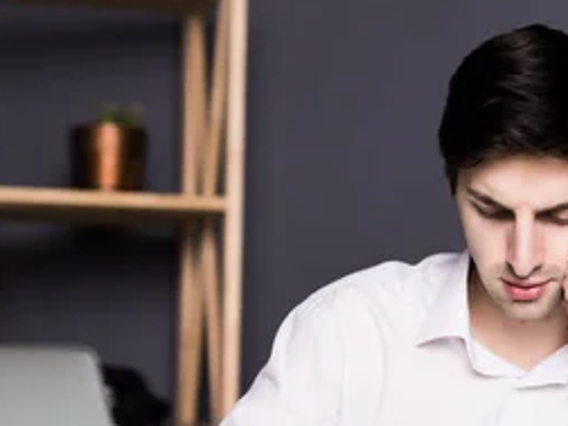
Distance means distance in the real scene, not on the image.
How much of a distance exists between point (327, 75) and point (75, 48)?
52 cm

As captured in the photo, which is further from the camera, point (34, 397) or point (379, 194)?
point (379, 194)

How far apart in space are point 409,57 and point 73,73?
27.5 inches

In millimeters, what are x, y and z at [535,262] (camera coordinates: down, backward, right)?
(61, -1792, 310)

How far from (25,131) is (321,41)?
64 cm

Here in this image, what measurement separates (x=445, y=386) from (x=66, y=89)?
4.40 feet

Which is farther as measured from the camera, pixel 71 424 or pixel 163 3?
pixel 163 3

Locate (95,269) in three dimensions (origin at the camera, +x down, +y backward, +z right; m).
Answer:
(0.12, -3.02, -0.38)

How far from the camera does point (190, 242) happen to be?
2.94 m

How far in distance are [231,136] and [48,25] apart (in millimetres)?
624

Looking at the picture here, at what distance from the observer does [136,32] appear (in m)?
3.06

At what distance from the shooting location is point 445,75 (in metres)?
3.10

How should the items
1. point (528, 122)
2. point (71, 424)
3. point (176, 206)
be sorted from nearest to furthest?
point (71, 424)
point (528, 122)
point (176, 206)

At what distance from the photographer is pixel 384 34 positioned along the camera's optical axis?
3.11 metres

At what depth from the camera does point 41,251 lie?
3006 millimetres

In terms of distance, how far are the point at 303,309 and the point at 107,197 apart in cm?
66

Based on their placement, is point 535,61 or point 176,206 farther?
point 176,206

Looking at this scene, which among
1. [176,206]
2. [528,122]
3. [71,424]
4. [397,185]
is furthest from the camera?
[397,185]

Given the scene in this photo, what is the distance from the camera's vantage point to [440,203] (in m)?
3.06

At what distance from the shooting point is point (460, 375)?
1.98 m

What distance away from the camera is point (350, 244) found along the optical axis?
3.06 meters

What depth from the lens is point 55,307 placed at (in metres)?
2.99

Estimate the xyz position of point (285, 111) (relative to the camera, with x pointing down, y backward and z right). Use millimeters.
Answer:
(-211, -3076, 3)
